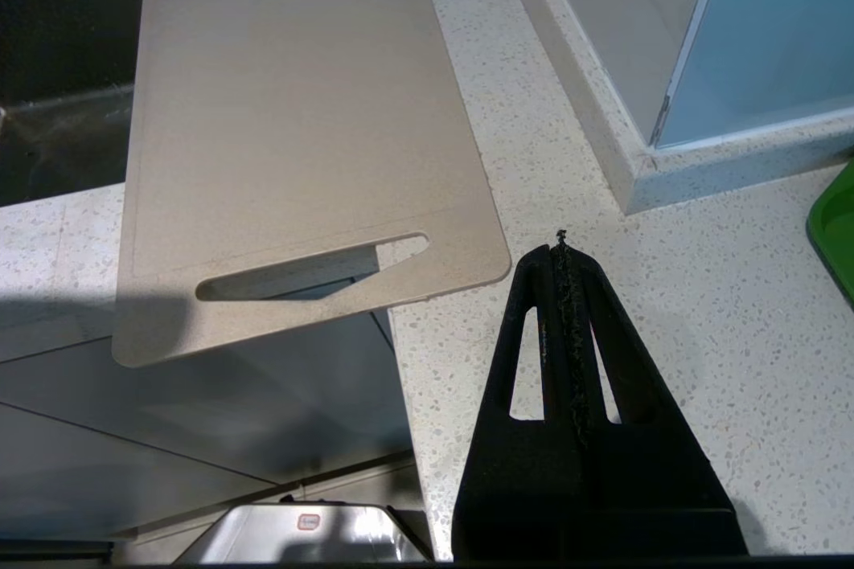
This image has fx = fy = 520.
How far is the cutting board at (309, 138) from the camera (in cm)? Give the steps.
Real size ≈ 24.9 cm
Endpoints: (126, 182), (461, 103)
Apparent size = sqrt((461 - 126)^2 + (182 - 103)^2) = 344 px
Depth = focal length * real size / apparent size = 520 * 24.9 / 344 = 37.6 cm
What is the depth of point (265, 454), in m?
0.75
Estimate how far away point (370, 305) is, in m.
0.32
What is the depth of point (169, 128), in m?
0.40
